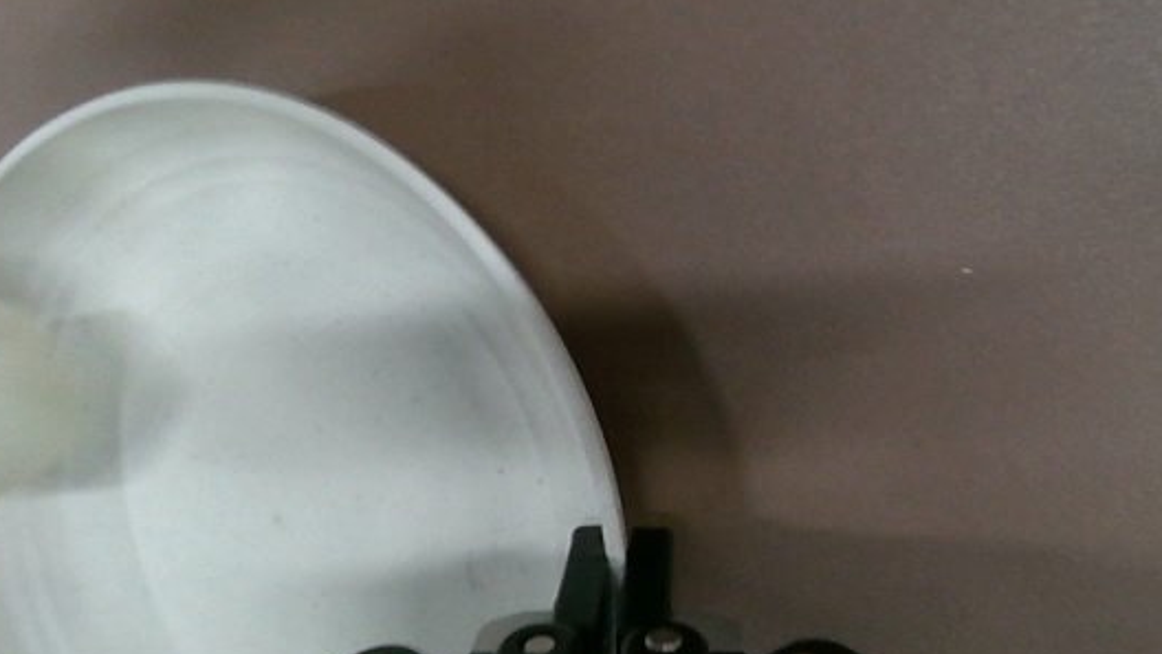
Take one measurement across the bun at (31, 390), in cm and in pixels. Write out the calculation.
Actual span ≈ 3.9 cm
Opposite edges: (31, 313), (31, 483)
Apparent span = 483 − 313 = 170 px
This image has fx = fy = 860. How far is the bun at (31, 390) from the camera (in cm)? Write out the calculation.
Depth = focal length × actual span / apparent span = 860 × 3.9 / 170 = 19.7 cm
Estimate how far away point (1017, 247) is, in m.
0.14
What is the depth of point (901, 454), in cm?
15.0
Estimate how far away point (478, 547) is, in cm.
17.8
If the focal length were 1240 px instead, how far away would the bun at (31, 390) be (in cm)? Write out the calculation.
Depth = focal length × actual span / apparent span = 1240 × 3.9 / 170 = 28.4 cm
